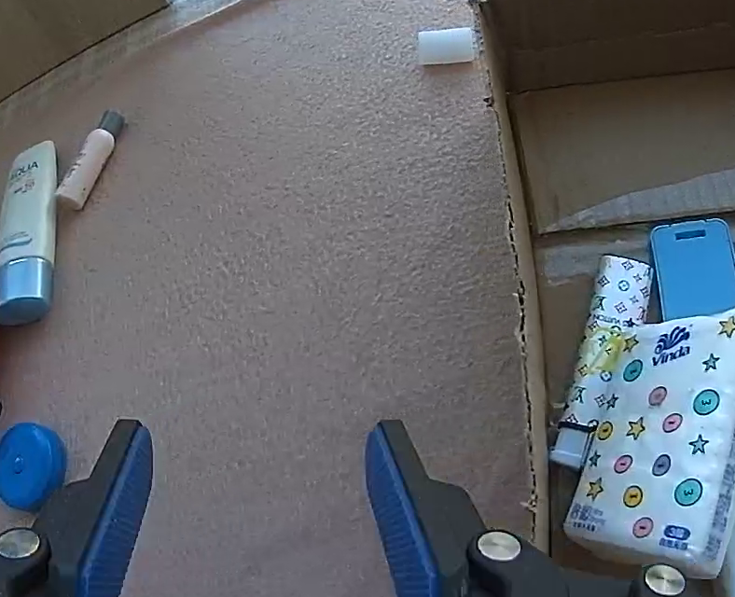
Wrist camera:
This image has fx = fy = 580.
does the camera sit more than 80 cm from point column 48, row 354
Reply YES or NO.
NO

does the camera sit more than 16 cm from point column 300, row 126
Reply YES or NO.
YES

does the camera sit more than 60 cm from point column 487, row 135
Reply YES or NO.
NO

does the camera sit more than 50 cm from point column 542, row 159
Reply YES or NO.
NO

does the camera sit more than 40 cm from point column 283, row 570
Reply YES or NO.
NO

